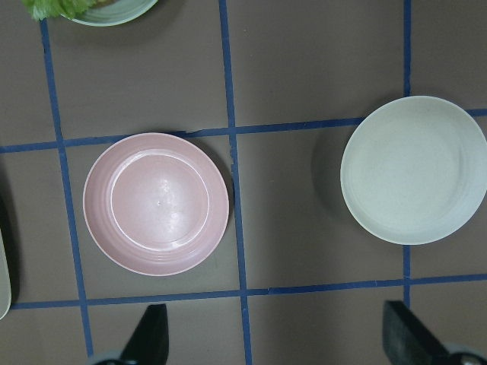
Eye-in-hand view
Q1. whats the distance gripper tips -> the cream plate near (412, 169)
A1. Roughly 404 mm

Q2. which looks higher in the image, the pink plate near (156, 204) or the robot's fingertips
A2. The pink plate near (156, 204)

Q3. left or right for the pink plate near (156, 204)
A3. Left

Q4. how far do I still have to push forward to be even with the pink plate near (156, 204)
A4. Roughly 347 mm

